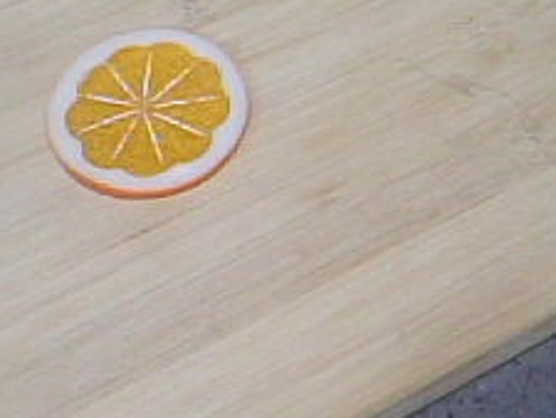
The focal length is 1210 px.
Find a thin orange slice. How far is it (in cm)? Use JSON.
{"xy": [151, 102], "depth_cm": 34.9}
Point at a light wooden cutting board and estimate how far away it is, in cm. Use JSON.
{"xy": [492, 132], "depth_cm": 34.4}
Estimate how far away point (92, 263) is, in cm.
32.1
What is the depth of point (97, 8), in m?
0.375
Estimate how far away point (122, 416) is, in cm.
29.5
